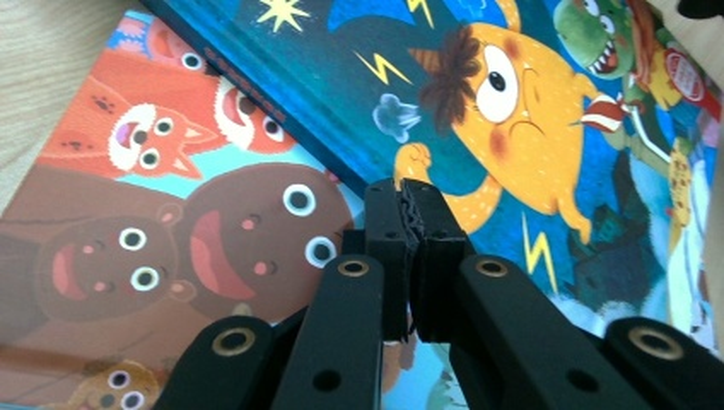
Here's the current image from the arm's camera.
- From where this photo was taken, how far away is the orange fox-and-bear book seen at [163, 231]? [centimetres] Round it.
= 9
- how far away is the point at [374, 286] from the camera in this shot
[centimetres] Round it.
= 7
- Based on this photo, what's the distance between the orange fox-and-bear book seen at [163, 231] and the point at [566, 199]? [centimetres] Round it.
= 13
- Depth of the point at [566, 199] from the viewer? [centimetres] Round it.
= 13
